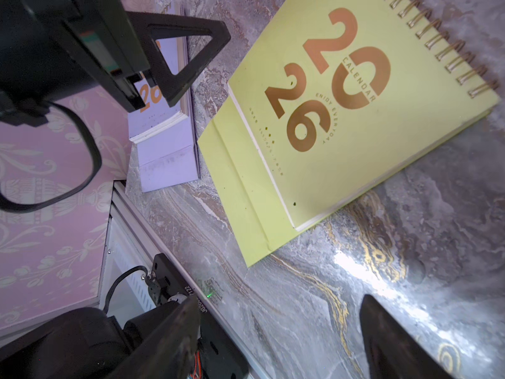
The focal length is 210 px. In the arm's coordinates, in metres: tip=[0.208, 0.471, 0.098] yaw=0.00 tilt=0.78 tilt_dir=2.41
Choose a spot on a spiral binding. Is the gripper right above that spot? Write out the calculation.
Spiral binding: pixel (466, 57)
Spot straight below the gripper: (342, 260)
Error right in the picture ≈ 0.072 m
Error up in the picture ≈ 0.118 m
Picture right, in the arm's axes = (cos(yaw), sin(yaw)) = (cos(0.00), sin(0.00)) = (1.000, 0.000)
Picture up, in the arm's axes = (-sin(yaw), cos(yaw)) = (0.000, 1.000)
Move = error right × picture right + error up × picture up = 0.072 × (1.000, 0.000) + 0.118 × (0.000, 1.000) = (0.072, 0.118) m
New position = tip + move = (0.208, 0.471) + (0.072, 0.118) = (0.280, 0.589) m
Length of the move = √(0.072² + 0.118²) = 0.138 m
Lined up (within 0.02 m)? 0.138 ≥ 0.02, so no
